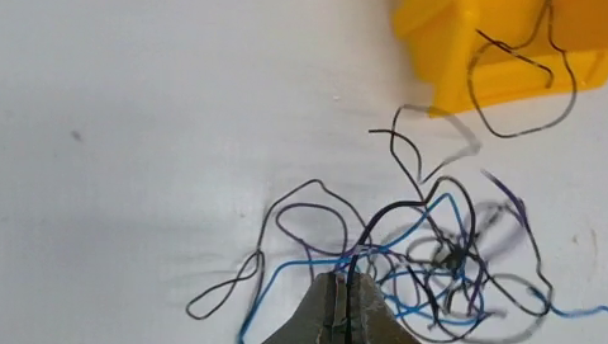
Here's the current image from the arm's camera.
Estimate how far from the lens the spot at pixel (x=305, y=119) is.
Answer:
Roughly 0.307 m
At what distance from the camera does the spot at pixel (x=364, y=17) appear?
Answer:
Roughly 0.318 m
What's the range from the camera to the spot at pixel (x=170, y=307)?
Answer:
Roughly 0.283 m
